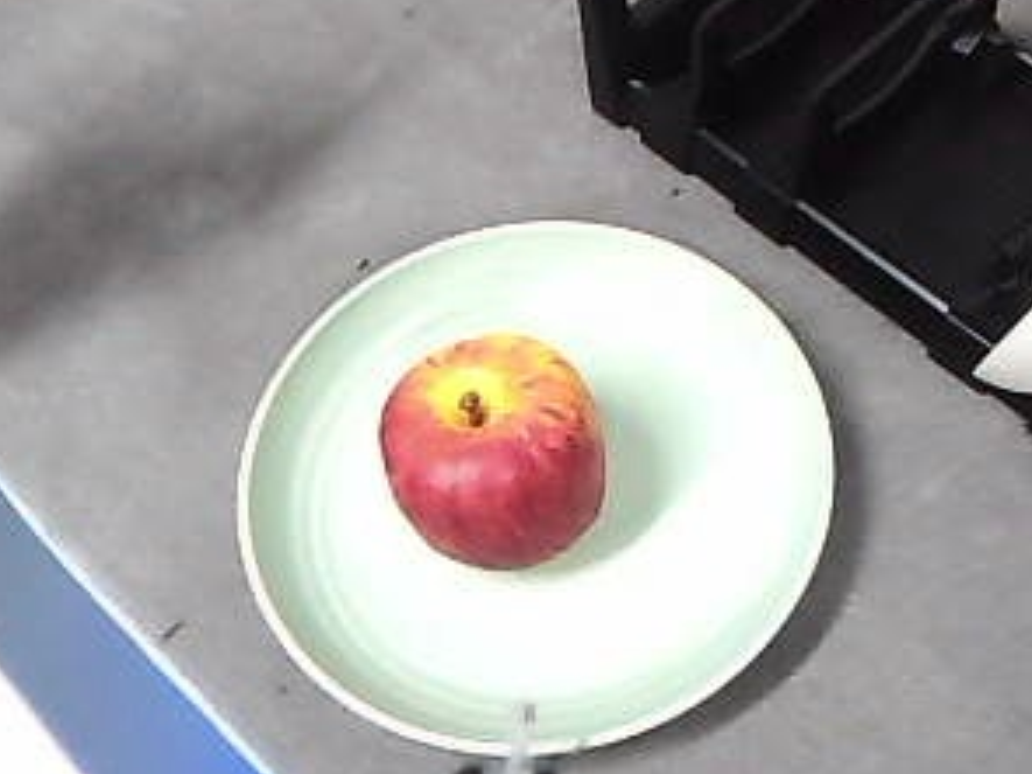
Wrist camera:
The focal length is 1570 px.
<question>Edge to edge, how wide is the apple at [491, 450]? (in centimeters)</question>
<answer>6.7 centimeters</answer>
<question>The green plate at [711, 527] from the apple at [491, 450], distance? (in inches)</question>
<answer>3.6 inches</answer>
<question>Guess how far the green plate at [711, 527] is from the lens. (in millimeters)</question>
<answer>527 millimeters</answer>
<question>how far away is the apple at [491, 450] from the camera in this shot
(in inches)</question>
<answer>18.8 inches</answer>
